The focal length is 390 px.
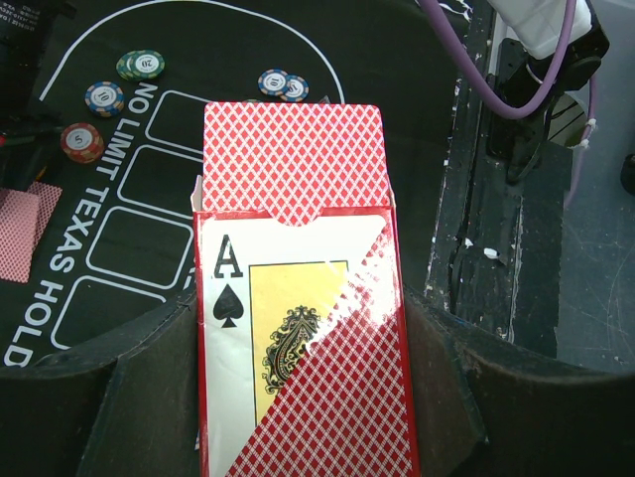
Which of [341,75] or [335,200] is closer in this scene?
[335,200]

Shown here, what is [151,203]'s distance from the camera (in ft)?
1.374

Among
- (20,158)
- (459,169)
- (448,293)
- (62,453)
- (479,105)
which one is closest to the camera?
(62,453)

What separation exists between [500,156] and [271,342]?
49.9cm

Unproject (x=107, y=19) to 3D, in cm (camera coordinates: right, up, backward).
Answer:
(-25.6, 28.1, -48.6)

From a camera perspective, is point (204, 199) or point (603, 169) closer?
point (204, 199)

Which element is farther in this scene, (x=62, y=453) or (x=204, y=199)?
(x=204, y=199)

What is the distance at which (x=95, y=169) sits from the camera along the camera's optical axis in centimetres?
42.2

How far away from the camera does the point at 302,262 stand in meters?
0.121

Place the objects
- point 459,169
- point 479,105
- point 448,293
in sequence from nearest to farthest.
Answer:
point 448,293 → point 459,169 → point 479,105

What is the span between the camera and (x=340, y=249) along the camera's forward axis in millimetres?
124

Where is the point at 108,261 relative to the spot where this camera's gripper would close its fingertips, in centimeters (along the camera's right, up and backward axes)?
(-20.4, -0.2, -24.5)

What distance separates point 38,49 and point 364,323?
1.143ft

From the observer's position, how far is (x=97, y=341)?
0.274 feet

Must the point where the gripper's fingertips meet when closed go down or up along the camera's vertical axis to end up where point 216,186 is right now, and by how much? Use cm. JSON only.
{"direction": "up", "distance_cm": 3.6}

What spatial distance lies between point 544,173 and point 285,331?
511 mm

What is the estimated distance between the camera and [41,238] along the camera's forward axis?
393mm

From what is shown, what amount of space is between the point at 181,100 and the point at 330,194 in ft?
1.310

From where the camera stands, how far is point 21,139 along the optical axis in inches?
12.94

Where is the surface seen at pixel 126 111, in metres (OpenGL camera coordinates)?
(-0.214, 0.151, -0.449)

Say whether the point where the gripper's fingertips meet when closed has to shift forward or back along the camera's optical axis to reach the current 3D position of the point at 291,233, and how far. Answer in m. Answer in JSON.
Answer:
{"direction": "back", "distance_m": 0.026}

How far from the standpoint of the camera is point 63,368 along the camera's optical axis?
0.033 m

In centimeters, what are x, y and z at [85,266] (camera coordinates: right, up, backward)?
(-22.7, -2.5, -39.0)

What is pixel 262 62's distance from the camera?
49.4cm

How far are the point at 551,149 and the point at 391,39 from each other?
0.858 feet

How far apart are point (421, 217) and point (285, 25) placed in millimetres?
315

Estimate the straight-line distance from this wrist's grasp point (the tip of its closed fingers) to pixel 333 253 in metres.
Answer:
0.031
